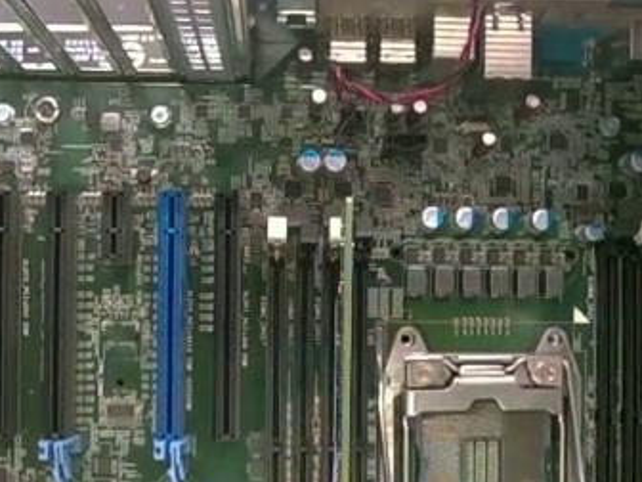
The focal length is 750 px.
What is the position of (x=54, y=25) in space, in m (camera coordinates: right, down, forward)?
(-0.083, -0.067, 0.240)

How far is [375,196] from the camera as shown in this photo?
0.949ft

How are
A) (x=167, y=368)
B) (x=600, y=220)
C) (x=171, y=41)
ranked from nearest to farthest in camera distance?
(x=171, y=41) < (x=167, y=368) < (x=600, y=220)

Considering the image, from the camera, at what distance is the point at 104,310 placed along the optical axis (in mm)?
278

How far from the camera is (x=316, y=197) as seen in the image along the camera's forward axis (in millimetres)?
288

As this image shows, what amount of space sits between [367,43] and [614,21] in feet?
0.29

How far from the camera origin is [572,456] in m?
0.28

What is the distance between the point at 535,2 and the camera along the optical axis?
0.27 m

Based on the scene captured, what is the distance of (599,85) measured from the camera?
30.0 centimetres

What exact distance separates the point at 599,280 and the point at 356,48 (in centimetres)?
12.6

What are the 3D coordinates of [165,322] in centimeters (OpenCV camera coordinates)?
(-5.7, 3.0, 27.3)

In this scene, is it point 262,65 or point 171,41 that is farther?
point 262,65

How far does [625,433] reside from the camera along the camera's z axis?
283 millimetres

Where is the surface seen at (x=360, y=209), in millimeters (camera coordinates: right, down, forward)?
(15, -11, 288)

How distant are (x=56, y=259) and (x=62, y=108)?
5.7 centimetres

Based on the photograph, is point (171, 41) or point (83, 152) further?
point (83, 152)

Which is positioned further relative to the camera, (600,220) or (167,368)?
(600,220)

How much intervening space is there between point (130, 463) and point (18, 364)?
0.06 m

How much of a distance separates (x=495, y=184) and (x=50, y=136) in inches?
6.67

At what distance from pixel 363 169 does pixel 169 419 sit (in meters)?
0.12

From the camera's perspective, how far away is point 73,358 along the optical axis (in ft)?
0.90

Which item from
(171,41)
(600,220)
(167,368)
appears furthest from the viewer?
(600,220)

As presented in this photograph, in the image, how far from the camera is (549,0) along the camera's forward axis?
0.876 feet
